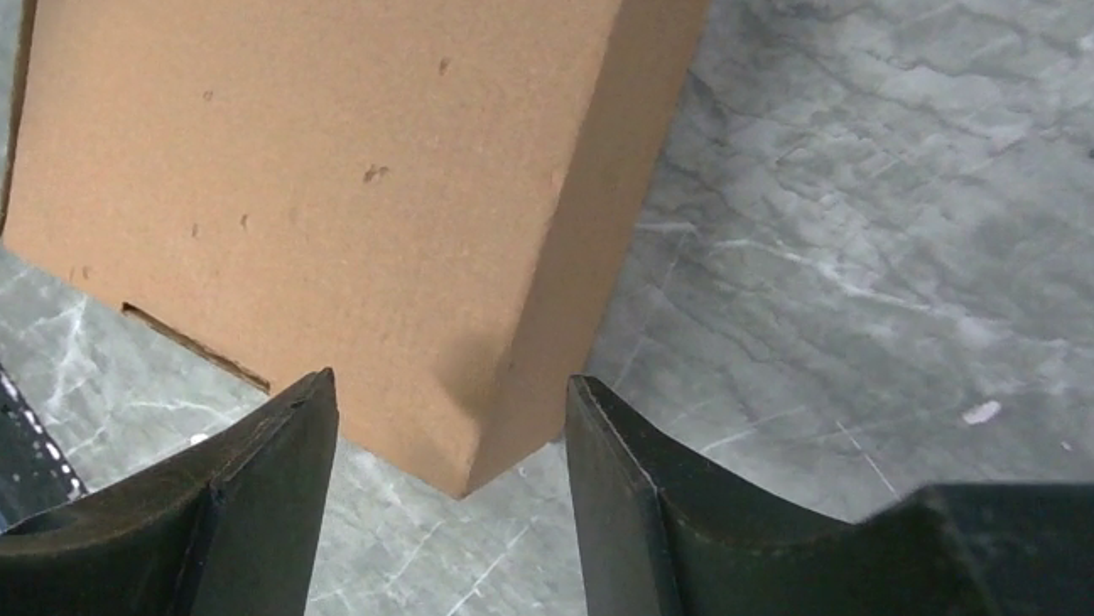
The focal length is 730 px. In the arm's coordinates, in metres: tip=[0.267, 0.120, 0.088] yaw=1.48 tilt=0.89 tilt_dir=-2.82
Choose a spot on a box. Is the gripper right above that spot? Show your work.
Box: at (343, 108)
Where the gripper would land: (487, 378)
Offset right in the image ≈ -0.038 m
Offset up in the image ≈ 0.062 m
Image right, in the arm's axes = (cos(yaw), sin(yaw)) = (cos(1.48), sin(1.48)) = (0.091, 0.996)
Image up, in the arm's axes = (-sin(yaw), cos(yaw)) = (-0.996, 0.091)
Move = offset right × image right + offset up × image up = -0.038 × (0.091, 0.996) + 0.062 × (-0.996, 0.091) = (-0.065, -0.032) m
Target = tip + move = (0.267, 0.120) + (-0.065, -0.032) = (0.202, 0.088) m
Distance to move = √((-0.065)² + (-0.032)²) = 0.072 m
Lined up (within 0.02 m)? 0.072 ≥ 0.02, so no
